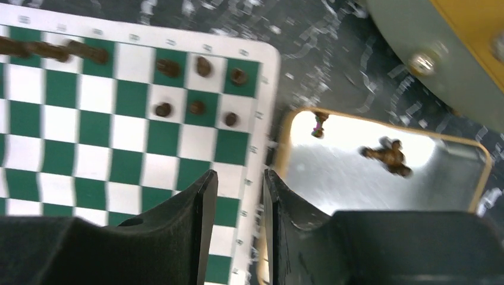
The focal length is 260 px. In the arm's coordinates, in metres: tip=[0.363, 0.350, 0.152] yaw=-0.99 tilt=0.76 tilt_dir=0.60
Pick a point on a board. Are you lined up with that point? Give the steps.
Board: at (98, 157)
Spot straight below the gripper: (246, 147)
Gap right in the image ≈ -0.161 m
Gap up in the image ≈ -0.010 m
Image right, in the arm's axes = (cos(yaw), sin(yaw)) = (cos(-0.99), sin(-0.99)) = (0.549, -0.836)
Image up, in the arm's axes = (-sin(yaw), cos(yaw)) = (0.836, 0.549)
Move = gap right * image right + gap up * image up = -0.161 * (0.549, -0.836) + (-0.010) * (0.836, 0.549) = (-0.097, 0.129) m
Goal = tip + move = (0.363, 0.350) + (-0.097, 0.129) = (0.266, 0.479) m
Length of the move = sqrt((-0.097)^2 + 0.129^2) = 0.161 m
Lined up (within 0.02 m)? 0.161 >= 0.02, so no
